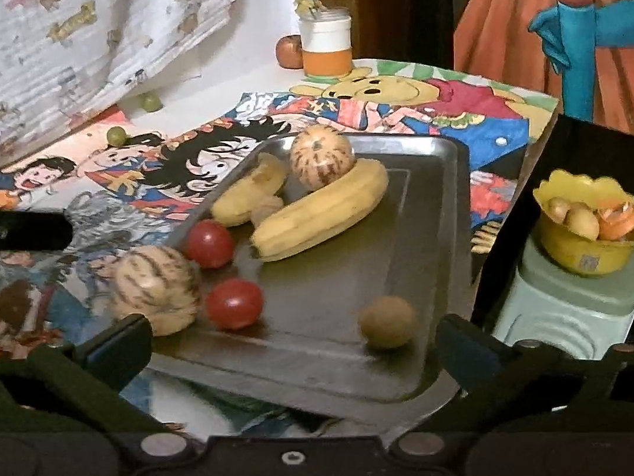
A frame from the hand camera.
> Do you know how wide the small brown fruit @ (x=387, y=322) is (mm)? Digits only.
30
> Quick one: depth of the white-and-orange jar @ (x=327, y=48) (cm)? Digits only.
63.7
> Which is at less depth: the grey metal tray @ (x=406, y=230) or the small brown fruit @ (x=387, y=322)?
small brown fruit
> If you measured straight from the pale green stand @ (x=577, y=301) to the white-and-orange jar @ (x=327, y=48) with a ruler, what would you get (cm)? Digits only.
55.5
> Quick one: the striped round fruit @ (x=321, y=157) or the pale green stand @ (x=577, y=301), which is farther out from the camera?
pale green stand
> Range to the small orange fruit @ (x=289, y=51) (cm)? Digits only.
71.3
